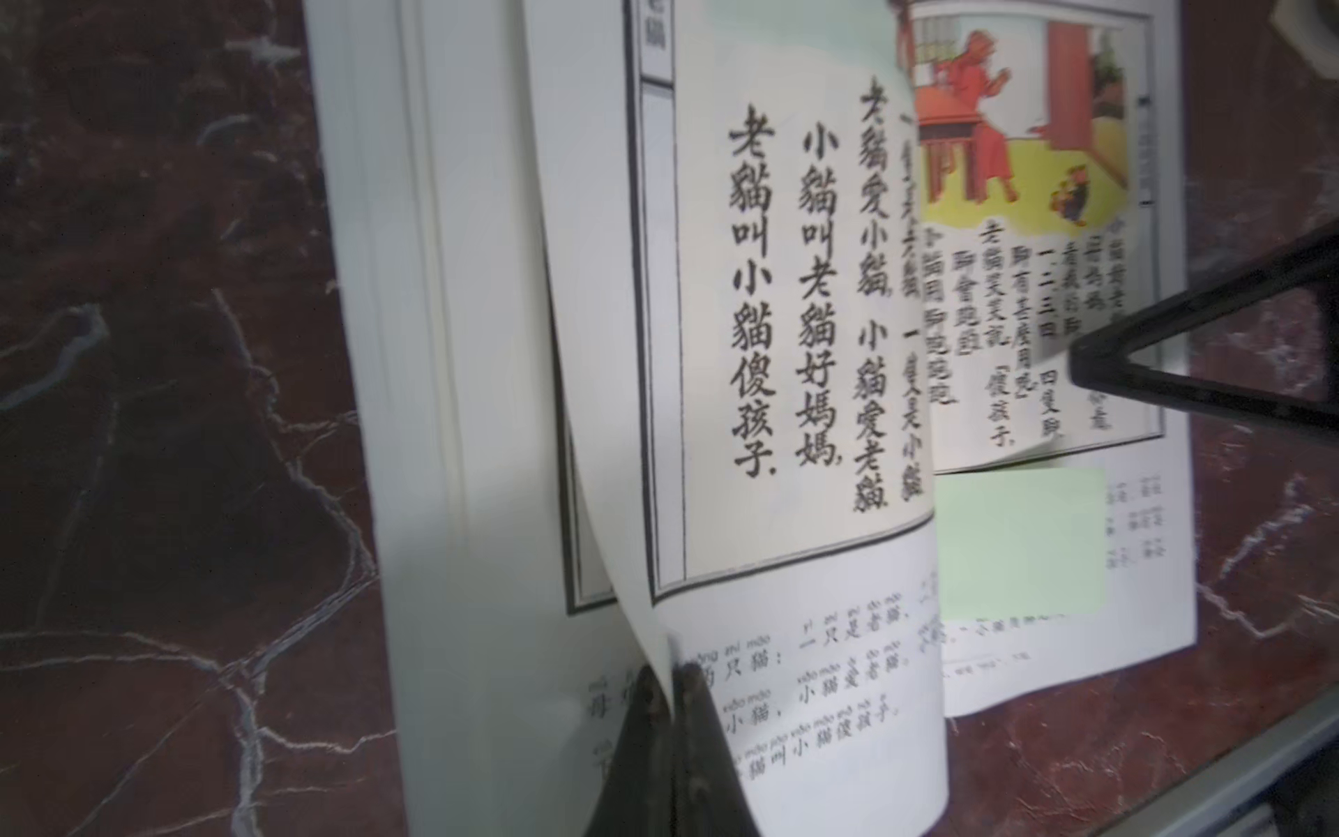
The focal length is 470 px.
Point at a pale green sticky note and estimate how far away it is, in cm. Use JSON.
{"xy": [1020, 521], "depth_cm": 17.8}
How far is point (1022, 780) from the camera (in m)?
0.197
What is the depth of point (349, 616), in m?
0.152
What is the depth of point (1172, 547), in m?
0.200
